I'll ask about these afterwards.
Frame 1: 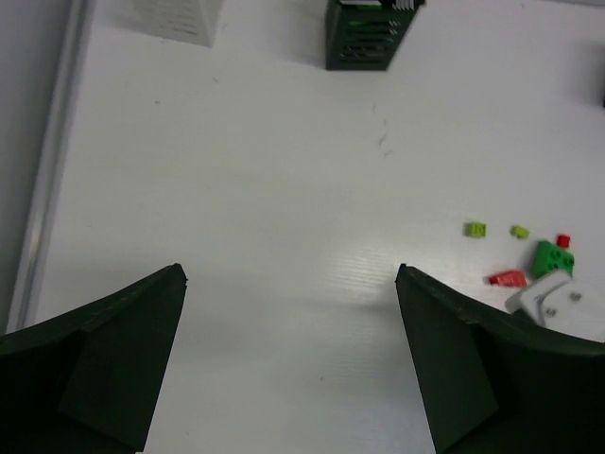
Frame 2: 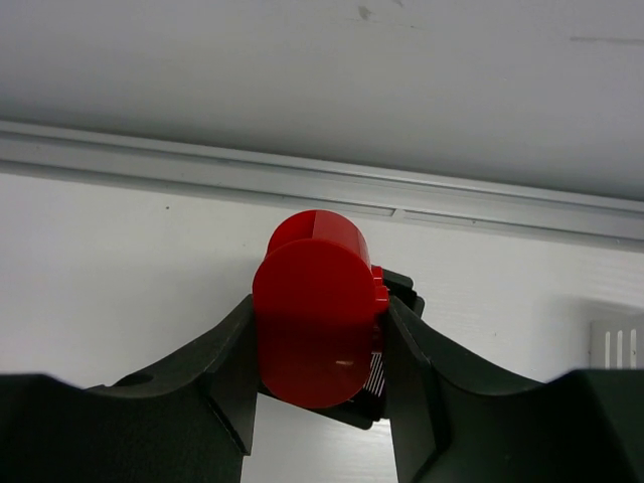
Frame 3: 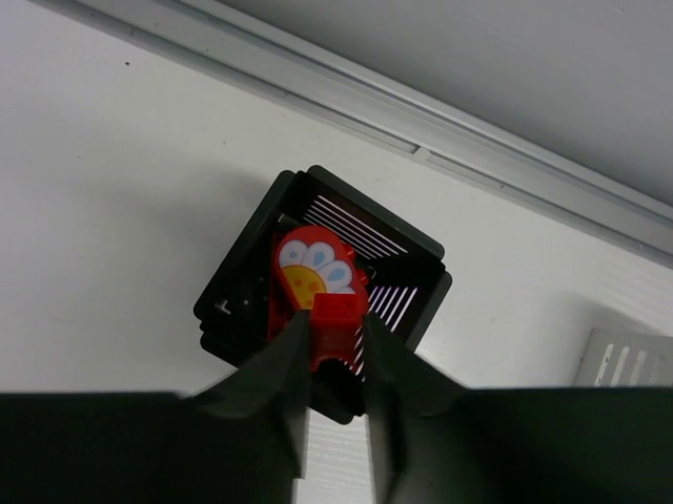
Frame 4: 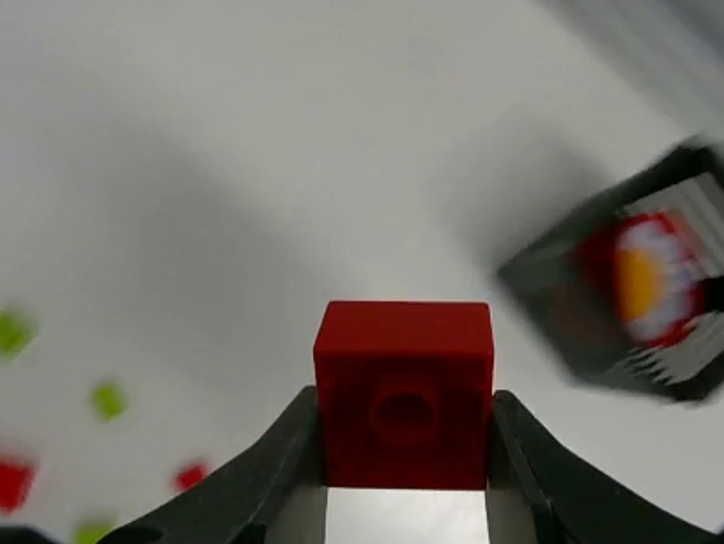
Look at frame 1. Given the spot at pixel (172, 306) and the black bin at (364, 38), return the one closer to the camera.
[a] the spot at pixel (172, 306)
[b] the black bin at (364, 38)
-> [a] the spot at pixel (172, 306)
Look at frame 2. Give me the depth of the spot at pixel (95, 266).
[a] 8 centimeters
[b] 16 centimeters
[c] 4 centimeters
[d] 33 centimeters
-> [d] 33 centimeters
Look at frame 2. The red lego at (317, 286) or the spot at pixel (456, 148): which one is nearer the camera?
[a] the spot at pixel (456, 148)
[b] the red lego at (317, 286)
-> [b] the red lego at (317, 286)
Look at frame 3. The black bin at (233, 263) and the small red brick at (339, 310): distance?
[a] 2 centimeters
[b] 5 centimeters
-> [b] 5 centimeters
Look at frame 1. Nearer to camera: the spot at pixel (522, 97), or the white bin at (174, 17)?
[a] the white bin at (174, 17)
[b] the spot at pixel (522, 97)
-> [a] the white bin at (174, 17)
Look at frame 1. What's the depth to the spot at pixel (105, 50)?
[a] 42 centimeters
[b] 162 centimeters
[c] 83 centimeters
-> [a] 42 centimeters
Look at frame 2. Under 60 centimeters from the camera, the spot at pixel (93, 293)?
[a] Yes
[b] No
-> [a] Yes
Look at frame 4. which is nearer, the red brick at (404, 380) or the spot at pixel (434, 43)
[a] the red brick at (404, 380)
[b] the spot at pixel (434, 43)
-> [a] the red brick at (404, 380)
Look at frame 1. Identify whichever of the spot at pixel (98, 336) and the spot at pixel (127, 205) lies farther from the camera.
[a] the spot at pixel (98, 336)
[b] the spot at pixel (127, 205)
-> [b] the spot at pixel (127, 205)
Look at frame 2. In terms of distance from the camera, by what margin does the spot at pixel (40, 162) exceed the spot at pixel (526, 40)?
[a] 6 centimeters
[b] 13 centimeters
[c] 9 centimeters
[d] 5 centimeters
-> [b] 13 centimeters
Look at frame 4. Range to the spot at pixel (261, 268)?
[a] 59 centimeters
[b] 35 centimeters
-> [b] 35 centimeters
